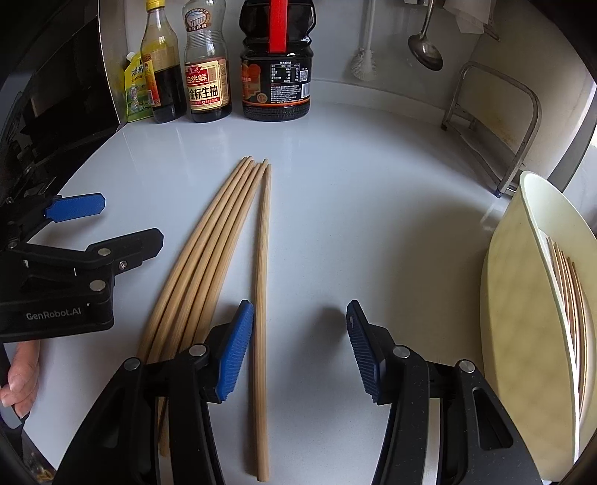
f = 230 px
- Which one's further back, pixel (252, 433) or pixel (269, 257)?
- pixel (269, 257)
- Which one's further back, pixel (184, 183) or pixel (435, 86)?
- pixel (435, 86)
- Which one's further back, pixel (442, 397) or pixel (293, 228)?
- pixel (293, 228)
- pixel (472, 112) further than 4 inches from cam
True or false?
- true
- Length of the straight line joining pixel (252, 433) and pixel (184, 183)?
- about 8.4 inches
